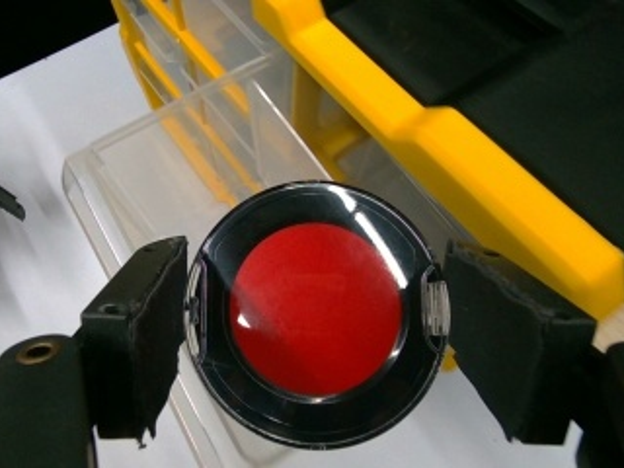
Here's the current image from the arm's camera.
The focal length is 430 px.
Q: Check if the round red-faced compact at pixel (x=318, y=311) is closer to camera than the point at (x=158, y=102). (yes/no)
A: Yes.
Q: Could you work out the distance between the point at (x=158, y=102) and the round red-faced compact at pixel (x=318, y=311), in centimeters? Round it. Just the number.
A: 44
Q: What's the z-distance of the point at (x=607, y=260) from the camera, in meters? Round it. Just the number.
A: 0.11
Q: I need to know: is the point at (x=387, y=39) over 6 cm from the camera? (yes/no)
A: Yes.
